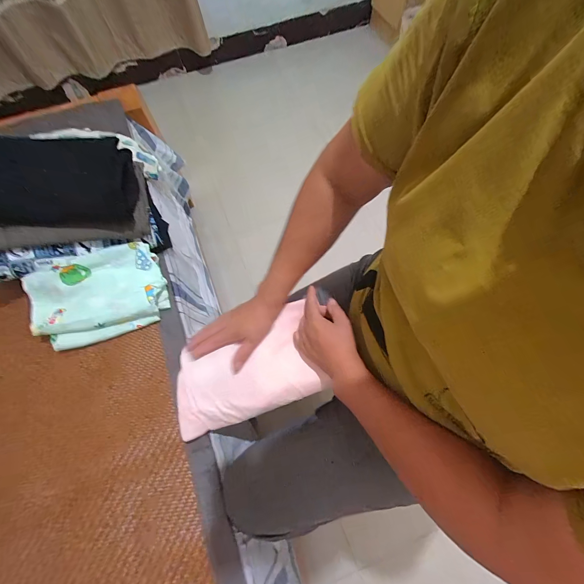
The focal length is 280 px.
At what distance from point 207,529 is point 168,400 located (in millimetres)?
207

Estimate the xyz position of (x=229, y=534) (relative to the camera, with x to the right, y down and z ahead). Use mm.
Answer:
(-98, 381, 442)

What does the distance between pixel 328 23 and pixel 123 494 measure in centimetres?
218.0

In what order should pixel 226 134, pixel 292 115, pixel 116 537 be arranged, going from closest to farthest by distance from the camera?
pixel 116 537 → pixel 226 134 → pixel 292 115

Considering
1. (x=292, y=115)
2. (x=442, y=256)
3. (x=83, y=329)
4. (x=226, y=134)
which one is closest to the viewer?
(x=442, y=256)

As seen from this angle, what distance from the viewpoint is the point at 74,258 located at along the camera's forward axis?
53.0cm

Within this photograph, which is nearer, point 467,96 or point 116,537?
point 467,96

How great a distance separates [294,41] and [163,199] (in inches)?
61.33

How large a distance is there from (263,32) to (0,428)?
208.4 cm

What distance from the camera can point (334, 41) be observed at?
156.5 cm

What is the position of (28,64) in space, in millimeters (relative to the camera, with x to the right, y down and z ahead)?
(-1338, -1157, 1430)

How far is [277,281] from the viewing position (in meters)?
0.416

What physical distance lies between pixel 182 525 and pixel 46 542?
210mm

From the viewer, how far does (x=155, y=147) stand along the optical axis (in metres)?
0.917

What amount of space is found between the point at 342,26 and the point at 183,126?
1.117 m

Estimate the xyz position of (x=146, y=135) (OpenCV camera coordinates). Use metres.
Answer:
(-0.461, -0.494, 0.891)

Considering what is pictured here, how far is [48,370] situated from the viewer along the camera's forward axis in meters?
0.520

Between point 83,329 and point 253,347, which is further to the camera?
point 83,329

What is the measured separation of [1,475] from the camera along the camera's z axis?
1.522ft

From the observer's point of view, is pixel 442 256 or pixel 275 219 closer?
pixel 442 256

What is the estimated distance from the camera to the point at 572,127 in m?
0.145

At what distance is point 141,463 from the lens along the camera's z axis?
1.529ft

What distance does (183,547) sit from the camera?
0.427 meters
